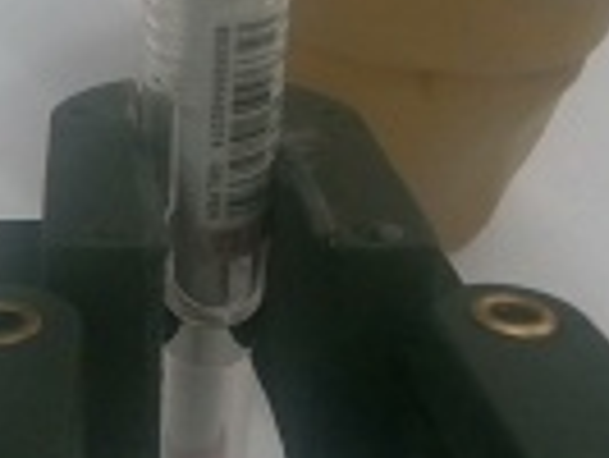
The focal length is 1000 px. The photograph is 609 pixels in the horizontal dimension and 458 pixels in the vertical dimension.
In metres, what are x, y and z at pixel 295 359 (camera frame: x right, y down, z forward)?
(-0.001, 0.011, 0.088)

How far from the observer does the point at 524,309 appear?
8.0 centimetres

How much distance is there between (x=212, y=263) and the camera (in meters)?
0.095

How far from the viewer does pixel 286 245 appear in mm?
90

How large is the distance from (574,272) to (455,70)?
7.8 cm

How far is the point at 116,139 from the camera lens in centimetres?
9.0

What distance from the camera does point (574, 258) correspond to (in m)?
0.209

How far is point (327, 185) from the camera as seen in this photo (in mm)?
88

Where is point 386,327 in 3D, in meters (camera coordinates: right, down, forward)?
(0.006, 0.008, 0.082)

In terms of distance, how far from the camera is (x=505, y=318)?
8.0cm

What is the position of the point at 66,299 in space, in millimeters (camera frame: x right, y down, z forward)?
(-19, 6, 76)

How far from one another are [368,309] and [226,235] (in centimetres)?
1.8

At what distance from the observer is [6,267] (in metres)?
0.084

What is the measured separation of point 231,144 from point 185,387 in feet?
0.087

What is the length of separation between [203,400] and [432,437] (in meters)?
0.030

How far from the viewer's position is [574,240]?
0.213 m

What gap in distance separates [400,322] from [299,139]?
0.90 inches
